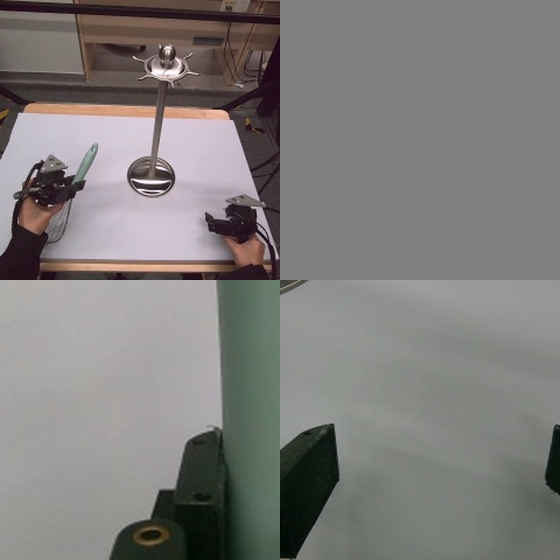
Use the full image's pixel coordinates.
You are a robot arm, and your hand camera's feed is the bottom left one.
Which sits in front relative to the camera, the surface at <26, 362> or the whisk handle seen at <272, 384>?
whisk handle seen at <272, 384>

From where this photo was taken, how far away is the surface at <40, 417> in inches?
9.8

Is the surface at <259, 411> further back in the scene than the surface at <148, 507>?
No

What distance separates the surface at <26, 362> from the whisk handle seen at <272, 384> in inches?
8.4

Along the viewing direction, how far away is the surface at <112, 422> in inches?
9.6

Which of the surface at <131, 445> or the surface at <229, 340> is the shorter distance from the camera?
surface at <229, 340>

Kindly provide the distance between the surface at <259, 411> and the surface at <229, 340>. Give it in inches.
0.6

